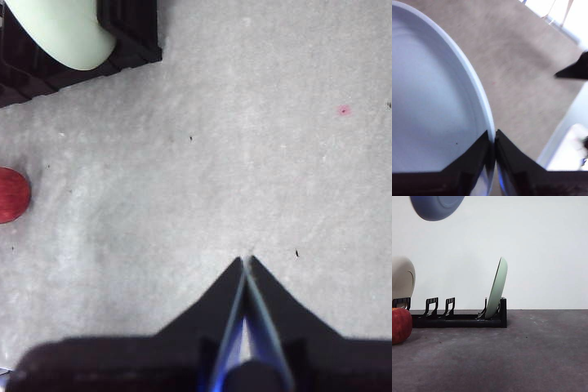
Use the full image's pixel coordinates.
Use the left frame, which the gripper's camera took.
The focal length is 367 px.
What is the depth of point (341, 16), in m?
0.335
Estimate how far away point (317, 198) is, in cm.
32.9
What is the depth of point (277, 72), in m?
0.356
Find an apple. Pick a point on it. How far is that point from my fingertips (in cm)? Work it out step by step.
Where the fingertips would meet: pixel (246, 265), depth ≈ 13.4 cm
Apple: pixel (2, 193), depth ≈ 43.9 cm
Forward = object depth - fingertip depth = 43.9 - 13.4 = 30.5 cm
Right of the fingertips ≈ -29.1 cm
Down from the fingertips ≈ -2.7 cm
Distance = sqrt(forward^2 + right^2 + down^2) = sqrt(30.5^2 + (-29.1)^2 + (-2.7)^2) = 42.2 cm
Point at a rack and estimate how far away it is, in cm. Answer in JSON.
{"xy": [130, 32], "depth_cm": 37.6}
